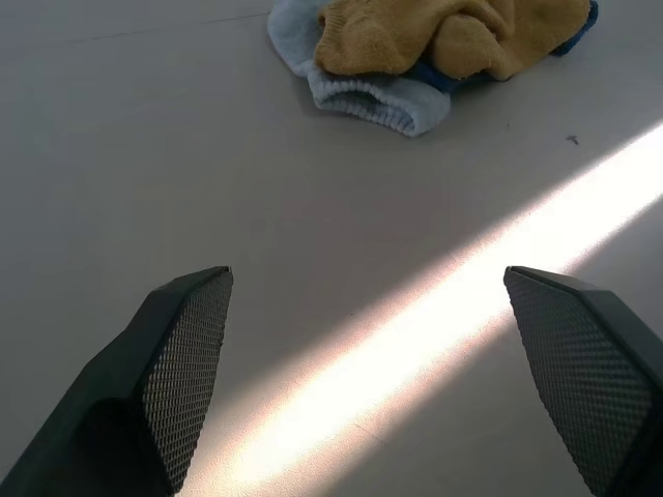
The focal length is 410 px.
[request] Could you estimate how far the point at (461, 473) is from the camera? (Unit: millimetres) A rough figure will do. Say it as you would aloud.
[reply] One hundred thirty millimetres
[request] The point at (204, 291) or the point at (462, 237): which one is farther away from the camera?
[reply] The point at (462, 237)
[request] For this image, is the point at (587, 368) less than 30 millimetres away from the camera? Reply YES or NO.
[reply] NO
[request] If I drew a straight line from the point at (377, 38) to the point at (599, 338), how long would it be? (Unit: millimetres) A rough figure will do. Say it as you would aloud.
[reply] Two hundred six millimetres
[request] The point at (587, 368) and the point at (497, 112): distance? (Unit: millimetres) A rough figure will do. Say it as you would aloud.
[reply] Two hundred twenty-four millimetres
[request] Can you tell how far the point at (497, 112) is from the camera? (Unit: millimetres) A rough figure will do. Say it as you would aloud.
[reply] Two hundred fifty-six millimetres
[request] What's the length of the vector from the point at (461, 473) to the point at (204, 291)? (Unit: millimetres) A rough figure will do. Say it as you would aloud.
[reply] One hundred four millimetres
